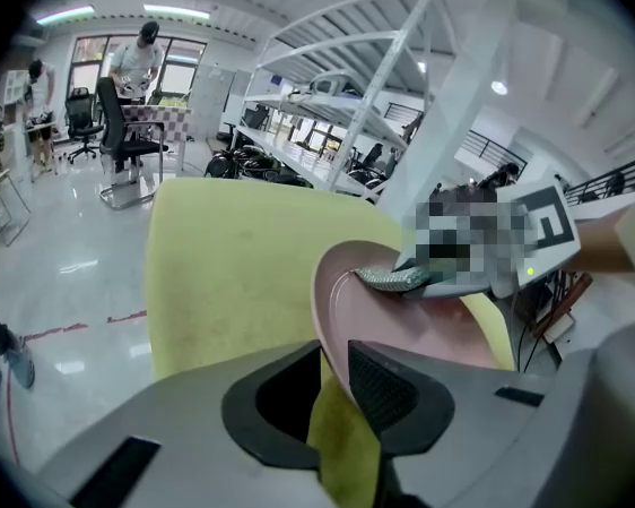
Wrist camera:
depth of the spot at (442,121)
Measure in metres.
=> 0.709 m.
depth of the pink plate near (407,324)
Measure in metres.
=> 0.157 m.
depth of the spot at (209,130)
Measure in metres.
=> 3.623 m.
